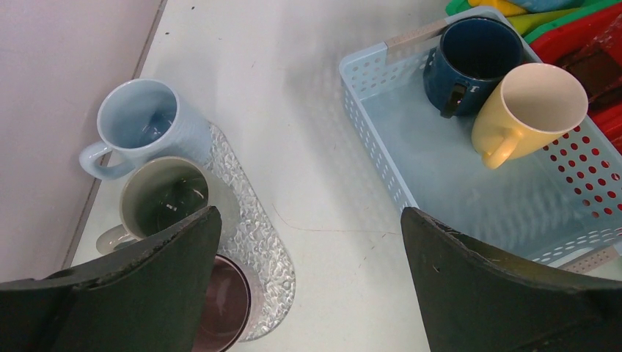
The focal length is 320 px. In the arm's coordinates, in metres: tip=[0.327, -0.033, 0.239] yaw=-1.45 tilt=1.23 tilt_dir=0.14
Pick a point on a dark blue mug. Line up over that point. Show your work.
Dark blue mug: at (476, 55)
Going straight down, the gripper lands at: (320, 263)
Error right in the image ≈ 0.200 m
Error up in the image ≈ 0.249 m
Image right, in the arm's axes = (cos(yaw), sin(yaw)) = (cos(-1.45), sin(-1.45)) = (0.121, -0.993)
Image up, in the arm's axes = (-sin(yaw), cos(yaw)) = (0.993, 0.121)
Move = error right × image right + error up × image up = 0.200 × (0.121, -0.993) + 0.249 × (0.993, 0.121) = (0.271, -0.168) m
New position = tip + move = (0.327, -0.033) + (0.271, -0.168) = (0.598, -0.201) m
Distance to move = √(0.271² + (-0.168)²) = 0.319 m
Lined up before the move (within 0.02 m)? 0.319 ≥ 0.02, so no
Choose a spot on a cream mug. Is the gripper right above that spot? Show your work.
Cream mug: at (534, 108)
Going straight down, the gripper lands at: (320, 263)
Error right in the image ≈ 0.236 m
Error up in the image ≈ 0.155 m
Image right, in the arm's axes = (cos(yaw), sin(yaw)) = (cos(-1.45), sin(-1.45)) = (0.121, -0.993)
Image up, in the arm's axes = (-sin(yaw), cos(yaw)) = (0.993, 0.121)
Move = error right × image right + error up × image up = 0.236 × (0.121, -0.993) + 0.155 × (0.993, 0.121) = (0.182, -0.216) m
New position = tip + move = (0.327, -0.033) + (0.182, -0.216) = (0.509, -0.249) m
Distance to move = √(0.182² + (-0.216)²) = 0.282 m
Lined up (within 0.02 m)? 0.282 ≥ 0.02, so no
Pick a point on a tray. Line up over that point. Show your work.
Tray: at (538, 207)
Going straight down, the gripper lands at: (320, 263)
Error right in the image ≈ 0.262 m
Error up in the image ≈ 0.063 m
Image right, in the arm's axes = (cos(yaw), sin(yaw)) = (cos(-1.45), sin(-1.45)) = (0.121, -0.993)
Image up, in the arm's axes = (-sin(yaw), cos(yaw)) = (0.993, 0.121)
Move = error right × image right + error up × image up = 0.262 × (0.121, -0.993) + 0.063 × (0.993, 0.121) = (0.094, -0.253) m
New position = tip + move = (0.327, -0.033) + (0.094, -0.253) = (0.421, -0.286) m
Distance to move = √(0.094² + (-0.253)²) = 0.270 m
Lined up before the move (within 0.02 m)? 0.270 ≥ 0.02, so no
